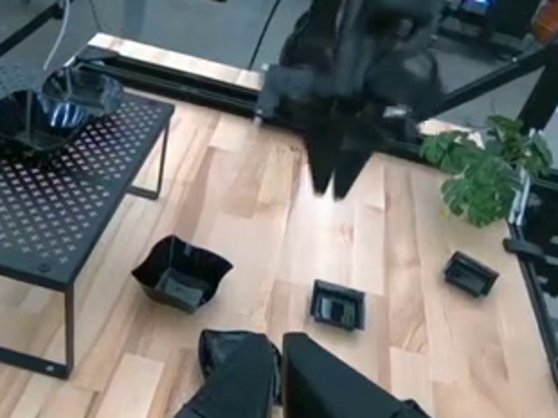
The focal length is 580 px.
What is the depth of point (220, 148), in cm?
88.1
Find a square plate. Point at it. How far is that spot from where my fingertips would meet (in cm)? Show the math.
Where the fingertips would meet: at (280, 364), depth: about 11.0 cm
Square plate: at (339, 308), depth: about 66.3 cm
Ahead = object depth - fingertip depth = 66.3 - 11.0 = 55.3 cm
Right of the fingertips: about 11.9 cm
Down from the fingertips: about 3.3 cm
Distance = sqrt(ahead^2 + right^2 + down^2) = sqrt(55.3^2 + 11.9^2 + 3.3^2) = 56.7 cm
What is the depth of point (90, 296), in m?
0.617
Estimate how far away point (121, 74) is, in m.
0.973
